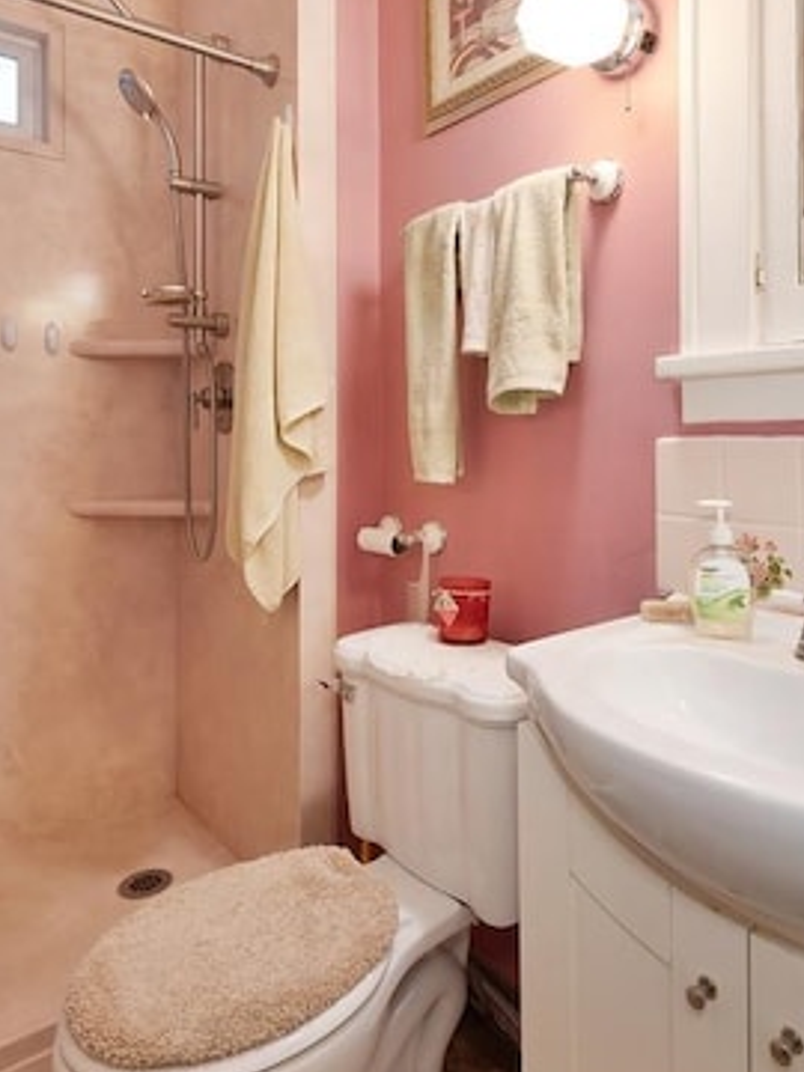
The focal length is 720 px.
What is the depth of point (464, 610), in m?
1.233
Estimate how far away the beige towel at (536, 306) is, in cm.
111.4
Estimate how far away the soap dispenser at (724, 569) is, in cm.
87.9
